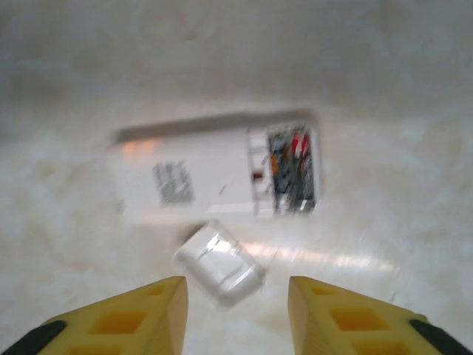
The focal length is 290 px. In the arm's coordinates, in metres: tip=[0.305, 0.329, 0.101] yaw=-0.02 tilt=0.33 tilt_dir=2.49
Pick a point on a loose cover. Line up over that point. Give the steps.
Loose cover: at (219, 264)
Going straight down, the gripper lands at: (273, 211)
Offset right in the image ≈ -0.037 m
Offset up in the image ≈ -0.047 m
Image right, in the arm's axes = (cos(yaw), sin(yaw)) = (cos(-0.02), sin(-0.02)) = (1.000, -0.020)
Image up, in the arm's axes = (-sin(yaw), cos(yaw)) = (0.020, 1.000)
Move = offset right * image right + offset up * image up = -0.037 * (1.000, -0.020) + (-0.047) * (0.020, 1.000) = (-0.038, -0.046) m
Goal = tip + move = (0.305, 0.329) + (-0.038, -0.046) = (0.267, 0.283) m
Length of the move = sqrt((-0.038)^2 + (-0.046)^2) = 0.060 m
Already lined up (within 0.02 m)? 0.060 >= 0.02, so no
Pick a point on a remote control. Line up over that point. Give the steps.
Remote control: at (199, 174)
Going straight down, the gripper lands at: (273, 211)
Offset right in the image ≈ -0.041 m
Offset up in the image ≈ 0.020 m
Image right, in the arm's axes = (cos(yaw), sin(yaw)) = (cos(-0.02), sin(-0.02)) = (1.000, -0.020)
Image up, in the arm's axes = (-sin(yaw), cos(yaw)) = (0.020, 1.000)
Move = offset right * image right + offset up * image up = -0.041 * (1.000, -0.020) + 0.020 * (0.020, 1.000) = (-0.041, 0.021) m
Goal = tip + move = (0.305, 0.329) + (-0.041, 0.021) = (0.264, 0.350) m
Length of the move = sqrt((-0.041)^2 + 0.021^2) = 0.046 m
Already lined up (within 0.02 m)? 0.046 >= 0.02, so no
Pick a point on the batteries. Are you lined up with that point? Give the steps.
Batteries: at (289, 167)
Going straight down, the gripper lands at: (273, 211)
Offset right in the image ≈ 0.007 m
Offset up in the image ≈ 0.025 m
Image right, in the arm's axes = (cos(yaw), sin(yaw)) = (cos(-0.02), sin(-0.02)) = (1.000, -0.020)
Image up, in the arm's axes = (-sin(yaw), cos(yaw)) = (0.020, 1.000)
Move = offset right * image right + offset up * image up = 0.007 * (1.000, -0.020) + 0.025 * (0.020, 1.000) = (0.007, 0.025) m
Goal = tip + move = (0.305, 0.329) + (0.007, 0.025) = (0.312, 0.354) m
Length of the move = sqrt(0.007^2 + 0.025^2) = 0.026 m
Lined up (within 0.02 m)? 0.026 >= 0.02, so no
